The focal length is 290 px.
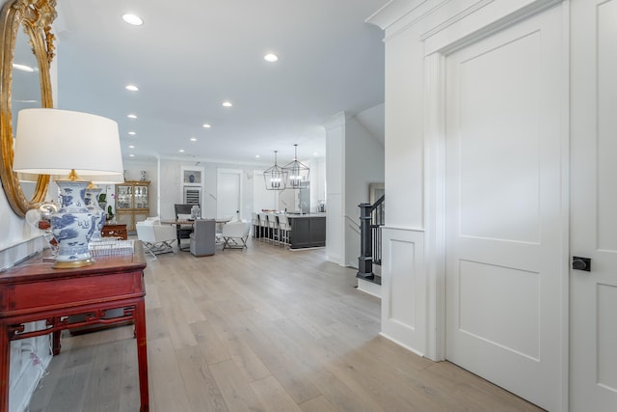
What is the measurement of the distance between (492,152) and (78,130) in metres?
2.47

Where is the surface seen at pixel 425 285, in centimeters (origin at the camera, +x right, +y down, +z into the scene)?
(92, 62, 225)

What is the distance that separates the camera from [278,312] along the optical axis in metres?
3.22

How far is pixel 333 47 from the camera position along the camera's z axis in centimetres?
312

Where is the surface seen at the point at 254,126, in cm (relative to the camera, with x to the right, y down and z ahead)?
(-119, -173, 630)

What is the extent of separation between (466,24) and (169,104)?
4.54 m

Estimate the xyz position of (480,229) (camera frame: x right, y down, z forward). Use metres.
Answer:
(1.22, 0.16, 2.04)

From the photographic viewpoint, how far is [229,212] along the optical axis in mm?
11109

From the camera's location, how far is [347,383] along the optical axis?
1.94 meters

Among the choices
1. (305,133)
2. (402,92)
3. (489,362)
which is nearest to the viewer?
(489,362)

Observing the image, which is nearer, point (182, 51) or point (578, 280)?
point (578, 280)

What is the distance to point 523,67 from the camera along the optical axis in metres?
1.82

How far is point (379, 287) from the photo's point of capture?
12.2 ft

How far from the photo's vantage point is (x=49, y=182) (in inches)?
88.7

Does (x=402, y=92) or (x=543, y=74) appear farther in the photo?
(x=402, y=92)

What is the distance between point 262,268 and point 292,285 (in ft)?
4.05

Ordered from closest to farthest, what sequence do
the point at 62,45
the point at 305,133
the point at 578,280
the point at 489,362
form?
1. the point at 578,280
2. the point at 489,362
3. the point at 62,45
4. the point at 305,133

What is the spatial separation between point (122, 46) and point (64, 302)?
283 cm

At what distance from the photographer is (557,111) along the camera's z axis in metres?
1.65

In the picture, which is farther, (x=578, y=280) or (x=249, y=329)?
(x=249, y=329)

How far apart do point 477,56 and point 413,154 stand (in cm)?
80

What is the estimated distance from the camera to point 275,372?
206 cm

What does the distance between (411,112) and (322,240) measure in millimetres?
6005
